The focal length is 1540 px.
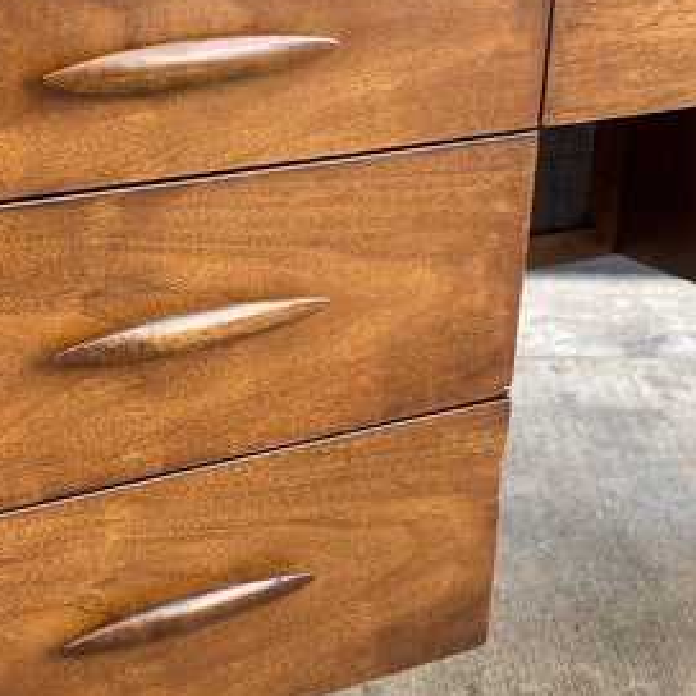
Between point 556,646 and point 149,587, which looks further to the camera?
point 556,646

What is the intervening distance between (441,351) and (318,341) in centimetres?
9

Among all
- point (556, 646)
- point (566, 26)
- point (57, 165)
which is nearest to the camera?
point (57, 165)

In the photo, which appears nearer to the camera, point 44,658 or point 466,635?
point 44,658

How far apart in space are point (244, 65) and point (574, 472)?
1.30 m

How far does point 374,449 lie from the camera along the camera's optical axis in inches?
35.2

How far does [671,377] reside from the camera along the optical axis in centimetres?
229

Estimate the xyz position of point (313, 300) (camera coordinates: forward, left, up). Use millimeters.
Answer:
(830, 19, 25)

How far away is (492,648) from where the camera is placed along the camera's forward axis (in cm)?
159

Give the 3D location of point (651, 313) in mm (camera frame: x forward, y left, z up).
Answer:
(2543, -488, 55)

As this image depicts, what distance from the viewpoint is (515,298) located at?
906 mm

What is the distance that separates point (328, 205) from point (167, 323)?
11 cm

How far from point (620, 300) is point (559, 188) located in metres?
0.90

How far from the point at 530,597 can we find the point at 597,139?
1.66 ft

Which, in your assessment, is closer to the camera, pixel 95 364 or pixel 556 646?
pixel 95 364

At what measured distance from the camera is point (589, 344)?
2.41 metres

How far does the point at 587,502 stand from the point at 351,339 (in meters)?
1.10

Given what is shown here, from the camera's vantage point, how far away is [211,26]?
2.42 ft

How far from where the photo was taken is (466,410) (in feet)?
3.03

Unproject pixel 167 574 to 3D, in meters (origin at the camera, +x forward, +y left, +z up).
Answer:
(0.84, 0.10, -0.12)

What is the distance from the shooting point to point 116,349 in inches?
30.2

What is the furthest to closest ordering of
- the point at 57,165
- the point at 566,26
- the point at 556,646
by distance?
the point at 556,646, the point at 566,26, the point at 57,165

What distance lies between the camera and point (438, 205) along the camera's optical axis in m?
0.86
